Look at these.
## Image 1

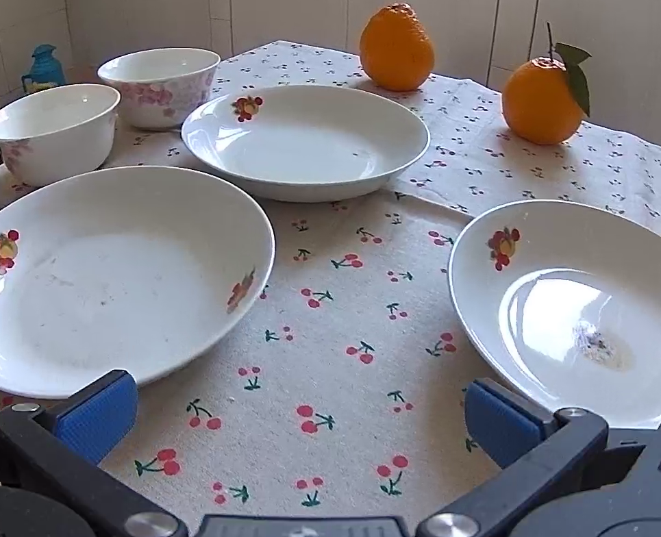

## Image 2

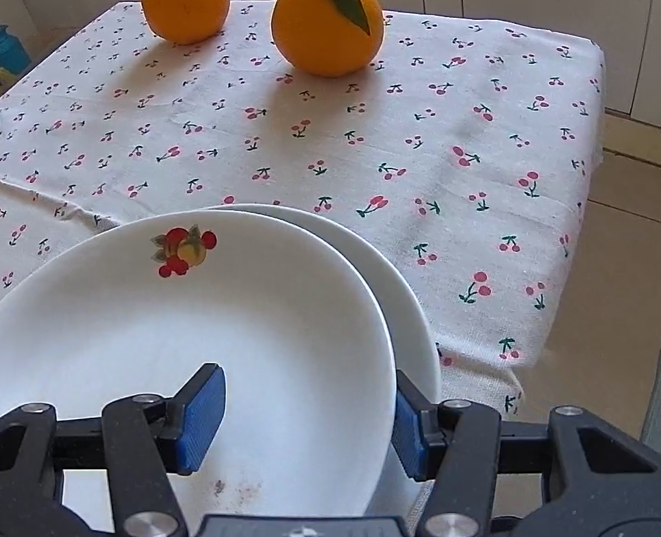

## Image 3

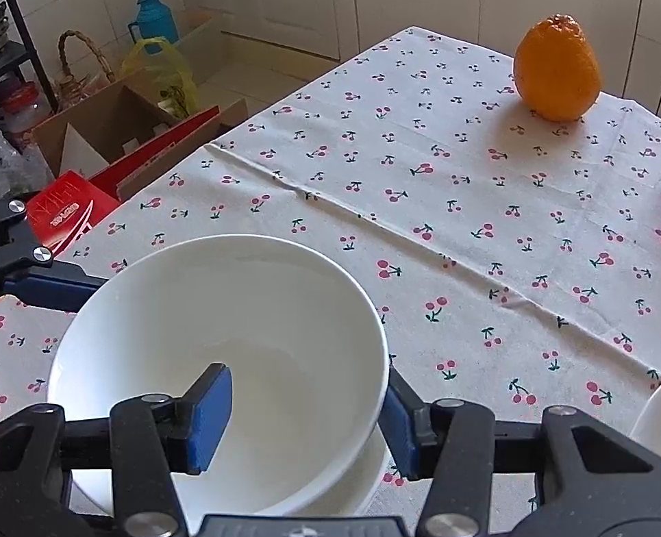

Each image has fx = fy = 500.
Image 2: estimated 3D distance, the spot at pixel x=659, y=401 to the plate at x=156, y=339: 0.804 m
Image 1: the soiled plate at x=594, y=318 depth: 0.263 m
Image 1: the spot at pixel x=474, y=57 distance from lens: 1.081 m
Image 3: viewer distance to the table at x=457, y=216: 0.354 m
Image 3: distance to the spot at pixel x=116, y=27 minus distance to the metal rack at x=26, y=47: 0.480 m
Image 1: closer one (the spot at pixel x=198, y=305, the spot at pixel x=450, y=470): the spot at pixel x=450, y=470
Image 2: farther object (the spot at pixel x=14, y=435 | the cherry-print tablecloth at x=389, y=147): the cherry-print tablecloth at x=389, y=147
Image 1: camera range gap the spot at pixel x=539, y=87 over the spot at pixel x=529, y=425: 0.311 m
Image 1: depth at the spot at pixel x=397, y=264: 0.301 m
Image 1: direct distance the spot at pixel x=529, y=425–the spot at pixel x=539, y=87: 0.396 m
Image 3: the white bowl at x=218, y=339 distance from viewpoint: 0.180 m
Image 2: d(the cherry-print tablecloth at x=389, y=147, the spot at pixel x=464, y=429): 0.239 m
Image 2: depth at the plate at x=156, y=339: 0.182 m
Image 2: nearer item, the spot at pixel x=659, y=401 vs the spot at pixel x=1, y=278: the spot at pixel x=1, y=278
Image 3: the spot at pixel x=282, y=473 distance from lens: 0.152 m
